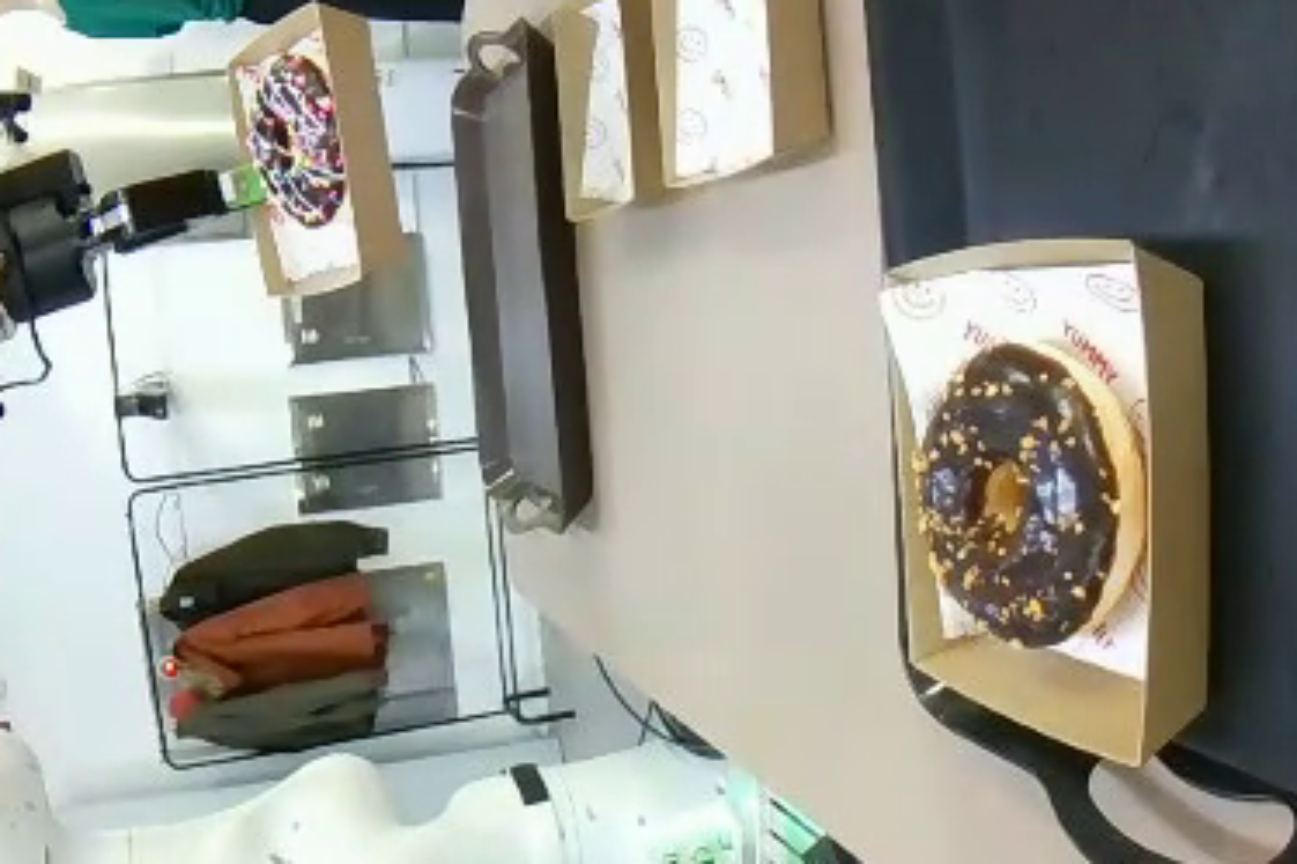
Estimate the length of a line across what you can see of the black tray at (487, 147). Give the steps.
Real span ≈ 41.1 cm
Opposite edges: (501, 37), (541, 528)
Span in pixels = √((541 - 501)² + (528 - 37)²) = 493 px
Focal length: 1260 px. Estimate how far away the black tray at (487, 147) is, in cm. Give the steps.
Distance = focal length × real span / span in pixels = 1260 × 41.1 / 493 = 105.0 cm
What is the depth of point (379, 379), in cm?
441.2
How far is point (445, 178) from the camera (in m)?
4.34
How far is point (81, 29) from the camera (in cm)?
263.1
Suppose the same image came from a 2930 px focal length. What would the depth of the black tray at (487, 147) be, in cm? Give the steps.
Distance = focal length × real span / span in pixels = 2930 × 41.1 / 493 = 244.3 cm
